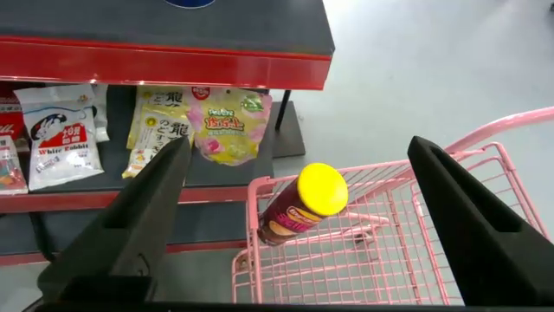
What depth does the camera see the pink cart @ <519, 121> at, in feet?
1.5 feet

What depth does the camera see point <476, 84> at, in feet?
5.7 feet

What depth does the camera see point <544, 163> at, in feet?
5.1 feet

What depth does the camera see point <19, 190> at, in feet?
1.9 feet

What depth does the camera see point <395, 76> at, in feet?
5.4 feet

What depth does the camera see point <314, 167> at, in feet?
1.1 feet

